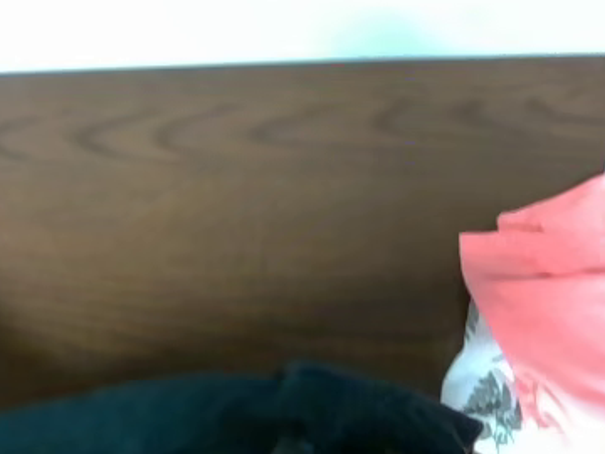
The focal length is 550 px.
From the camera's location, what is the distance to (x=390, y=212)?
533mm

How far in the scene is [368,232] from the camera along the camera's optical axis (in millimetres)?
525

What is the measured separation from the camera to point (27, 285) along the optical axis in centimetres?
53.8

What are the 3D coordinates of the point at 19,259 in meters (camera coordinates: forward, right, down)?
(0.553, -0.281, 0.033)

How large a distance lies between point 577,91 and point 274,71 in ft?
1.098

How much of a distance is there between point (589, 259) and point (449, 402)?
0.172m

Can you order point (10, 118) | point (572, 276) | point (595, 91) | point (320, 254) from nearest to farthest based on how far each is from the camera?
point (572, 276), point (320, 254), point (595, 91), point (10, 118)

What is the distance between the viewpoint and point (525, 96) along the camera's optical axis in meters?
0.583

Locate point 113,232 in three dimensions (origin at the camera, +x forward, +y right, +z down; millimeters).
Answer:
(556, -189, 6)

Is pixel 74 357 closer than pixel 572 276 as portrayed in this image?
No

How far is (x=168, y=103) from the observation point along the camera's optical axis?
63.2cm

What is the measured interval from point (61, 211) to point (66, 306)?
110 mm

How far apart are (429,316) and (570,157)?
0.745 ft

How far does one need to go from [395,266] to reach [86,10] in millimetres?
422

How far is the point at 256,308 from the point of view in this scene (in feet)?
1.641

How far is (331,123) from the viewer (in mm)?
594

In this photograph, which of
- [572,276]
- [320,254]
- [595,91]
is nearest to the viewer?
[572,276]

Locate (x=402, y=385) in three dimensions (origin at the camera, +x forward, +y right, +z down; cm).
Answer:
(45.2, 8.5, 13.4)

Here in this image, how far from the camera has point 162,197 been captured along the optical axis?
1.872 feet

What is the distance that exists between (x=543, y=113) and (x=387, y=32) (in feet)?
0.617

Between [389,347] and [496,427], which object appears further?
[389,347]

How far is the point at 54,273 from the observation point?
0.541 metres

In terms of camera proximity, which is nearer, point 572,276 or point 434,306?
point 572,276
